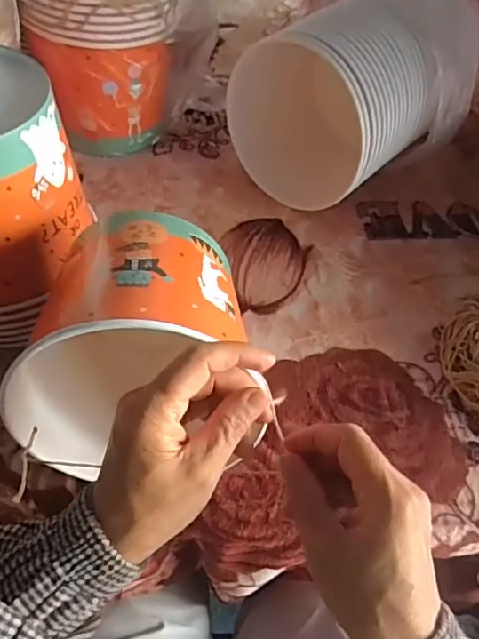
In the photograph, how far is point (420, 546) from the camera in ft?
0.889

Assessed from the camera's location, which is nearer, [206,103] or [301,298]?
[301,298]

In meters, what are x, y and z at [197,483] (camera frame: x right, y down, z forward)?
(-0.021, 0.082, 0.272)

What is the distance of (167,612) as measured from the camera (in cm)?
53.6

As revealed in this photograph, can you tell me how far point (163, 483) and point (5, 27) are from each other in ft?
1.443

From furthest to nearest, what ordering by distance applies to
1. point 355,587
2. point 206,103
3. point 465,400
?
point 206,103 → point 465,400 → point 355,587

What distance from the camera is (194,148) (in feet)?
2.205

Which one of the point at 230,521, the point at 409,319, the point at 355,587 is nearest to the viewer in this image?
the point at 355,587

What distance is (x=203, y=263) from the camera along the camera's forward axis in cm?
37.6

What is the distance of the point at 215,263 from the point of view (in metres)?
0.391

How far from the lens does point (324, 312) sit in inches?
20.76

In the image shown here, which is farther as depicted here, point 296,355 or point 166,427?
point 296,355

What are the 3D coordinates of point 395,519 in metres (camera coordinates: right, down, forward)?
(0.074, 0.096, 0.261)

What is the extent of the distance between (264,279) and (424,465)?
22.7cm

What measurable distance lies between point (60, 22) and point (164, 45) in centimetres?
10.4

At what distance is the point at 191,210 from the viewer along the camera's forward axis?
0.601 m

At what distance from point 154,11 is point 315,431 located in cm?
43.7

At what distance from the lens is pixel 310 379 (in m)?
0.476

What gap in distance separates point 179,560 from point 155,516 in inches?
11.91

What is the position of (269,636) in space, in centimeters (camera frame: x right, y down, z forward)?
(3.0, 31.2, 52.7)

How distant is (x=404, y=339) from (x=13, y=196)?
347 millimetres

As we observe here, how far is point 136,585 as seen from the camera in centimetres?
51.8
